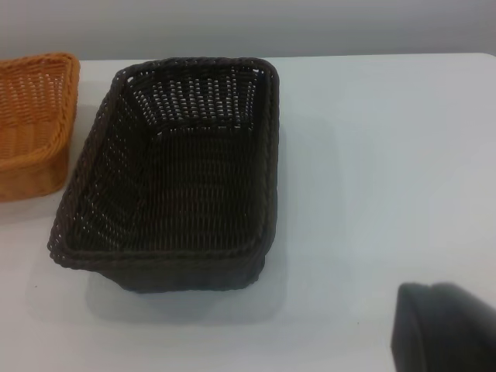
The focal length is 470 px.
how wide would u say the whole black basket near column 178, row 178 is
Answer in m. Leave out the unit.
0.189
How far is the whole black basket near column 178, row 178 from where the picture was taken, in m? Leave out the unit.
0.547
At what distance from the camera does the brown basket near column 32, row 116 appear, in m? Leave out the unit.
0.613
